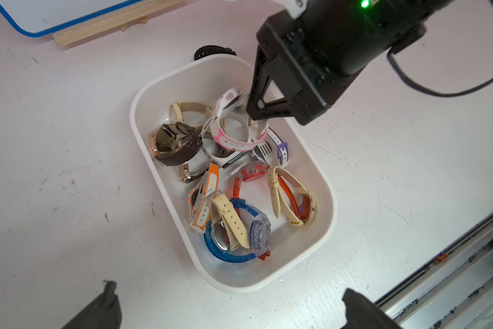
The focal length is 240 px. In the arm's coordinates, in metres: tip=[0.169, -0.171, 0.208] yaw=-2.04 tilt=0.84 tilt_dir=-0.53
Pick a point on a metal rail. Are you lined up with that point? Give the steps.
Metal rail: at (441, 279)
Where the gripper would land if lowered straight down: (218, 286)
Gap right in the image ≈ 0.280 m
Gap up in the image ≈ 0.002 m
Image right, in the arm's axes = (cos(yaw), sin(yaw)) = (cos(-2.04), sin(-2.04)) = (-0.452, -0.892)
Image up, in the arm's axes = (-sin(yaw), cos(yaw)) = (0.892, -0.452)
Move = gap right · image right + gap up · image up = 0.280 · (-0.452, -0.892) + 0.002 · (0.892, -0.452) = (-0.125, -0.251) m
Target = tip + move = (0.169, -0.171) + (-0.125, -0.251) = (0.044, -0.422) m
Distance to move = √((-0.125)² + (-0.251)²) = 0.280 m
Lined up (within 0.02 m)? 0.280 ≥ 0.02, so no
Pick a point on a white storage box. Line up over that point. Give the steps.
White storage box: at (326, 189)
Where the gripper would land if lowered straight down: (218, 286)
Gap right in the image ≈ 0.116 m
Gap up in the image ≈ 0.089 m
Image right, in the arm's axes = (cos(yaw), sin(yaw)) = (cos(-2.04), sin(-2.04)) = (-0.452, -0.892)
Image up, in the arm's axes = (-sin(yaw), cos(yaw)) = (0.892, -0.452)
Move = gap right · image right + gap up · image up = 0.116 · (-0.452, -0.892) + 0.089 · (0.892, -0.452) = (0.027, -0.144) m
Target = tip + move = (0.169, -0.171) + (0.027, -0.144) = (0.196, -0.315) m
Distance to move = √(0.027² + (-0.144)²) = 0.147 m
Lined up already (within 0.02 m)? 0.147 ≥ 0.02, so no
